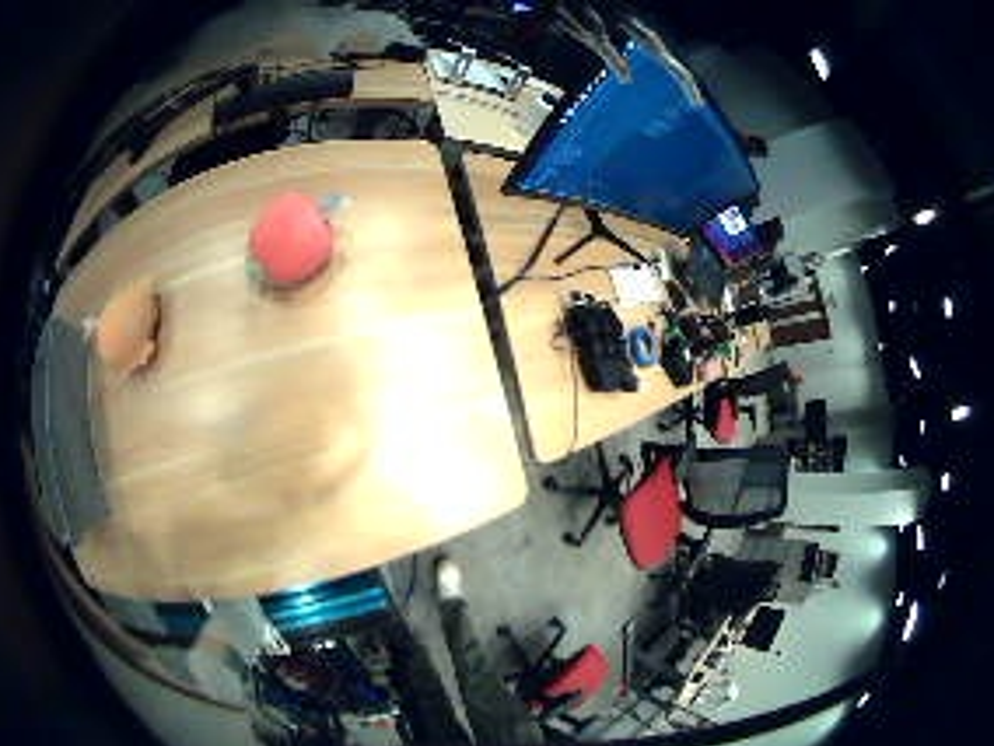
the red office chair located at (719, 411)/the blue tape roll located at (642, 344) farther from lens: The red office chair
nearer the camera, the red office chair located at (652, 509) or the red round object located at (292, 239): The red round object
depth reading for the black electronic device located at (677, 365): 68.5 cm
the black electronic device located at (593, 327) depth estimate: 52.6 cm
